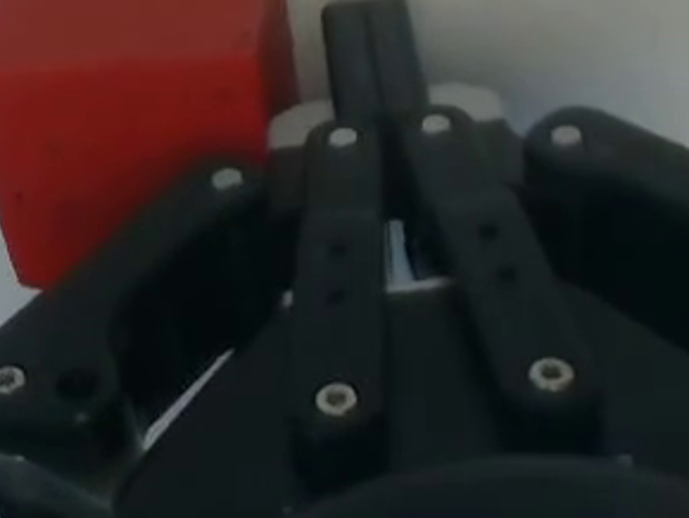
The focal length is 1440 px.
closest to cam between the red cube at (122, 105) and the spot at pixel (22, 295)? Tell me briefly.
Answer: The red cube at (122, 105), I think.
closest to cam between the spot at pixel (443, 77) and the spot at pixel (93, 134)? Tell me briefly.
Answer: The spot at pixel (93, 134), I think.
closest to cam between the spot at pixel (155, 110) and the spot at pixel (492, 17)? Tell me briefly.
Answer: The spot at pixel (155, 110), I think.
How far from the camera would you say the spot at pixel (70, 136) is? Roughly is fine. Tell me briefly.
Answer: About 23 centimetres from the camera.
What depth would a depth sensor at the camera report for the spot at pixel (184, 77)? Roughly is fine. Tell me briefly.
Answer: Somewhere near 22 centimetres.
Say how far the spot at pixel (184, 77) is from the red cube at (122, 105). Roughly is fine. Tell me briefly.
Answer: Around 1 centimetre, point to point.
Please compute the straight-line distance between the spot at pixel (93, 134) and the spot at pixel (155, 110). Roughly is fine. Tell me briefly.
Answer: Best guess: 1 centimetre.
